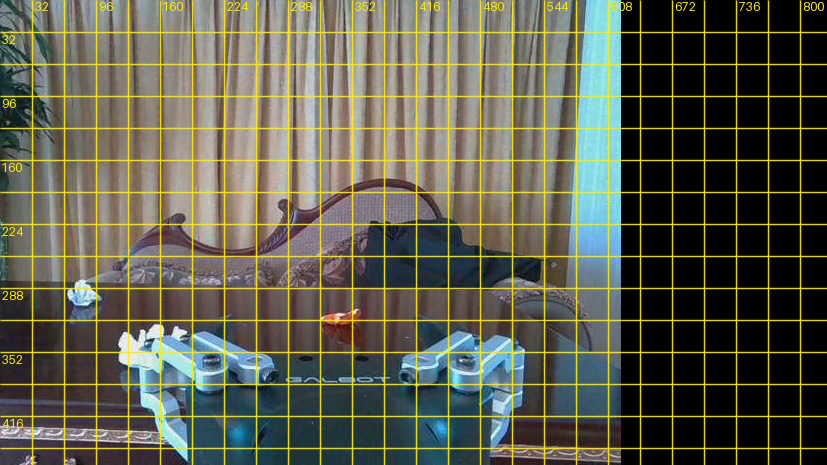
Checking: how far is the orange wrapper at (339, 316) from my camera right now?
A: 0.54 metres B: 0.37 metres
A
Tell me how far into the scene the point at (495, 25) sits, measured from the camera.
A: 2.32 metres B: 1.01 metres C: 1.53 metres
A
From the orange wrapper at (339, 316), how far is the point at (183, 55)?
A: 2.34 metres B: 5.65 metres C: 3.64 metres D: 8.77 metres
A
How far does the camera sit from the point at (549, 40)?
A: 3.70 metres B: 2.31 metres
B
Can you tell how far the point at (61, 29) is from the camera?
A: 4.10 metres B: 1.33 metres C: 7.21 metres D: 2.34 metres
D
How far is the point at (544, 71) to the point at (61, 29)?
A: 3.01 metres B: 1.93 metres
A
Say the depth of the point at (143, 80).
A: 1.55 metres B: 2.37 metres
B
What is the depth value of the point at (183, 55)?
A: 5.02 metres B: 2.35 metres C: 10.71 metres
B
